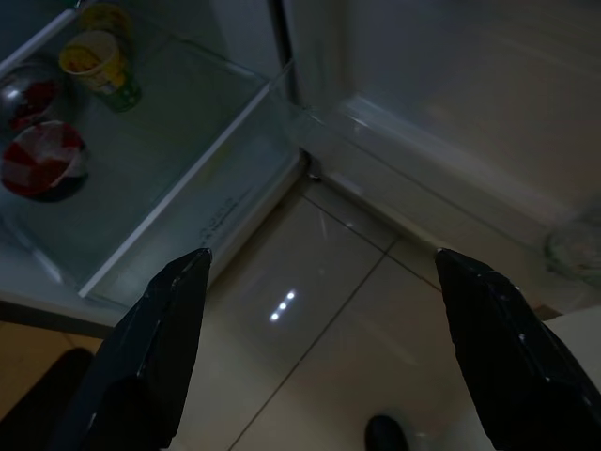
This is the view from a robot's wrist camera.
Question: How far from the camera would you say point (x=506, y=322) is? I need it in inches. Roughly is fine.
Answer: 3 in

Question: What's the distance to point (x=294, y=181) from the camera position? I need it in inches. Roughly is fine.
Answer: 35 in

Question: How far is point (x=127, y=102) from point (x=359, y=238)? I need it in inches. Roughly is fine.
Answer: 21 in

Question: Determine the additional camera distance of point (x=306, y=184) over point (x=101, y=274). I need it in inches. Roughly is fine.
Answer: 15 in

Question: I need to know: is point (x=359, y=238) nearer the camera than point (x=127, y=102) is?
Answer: No

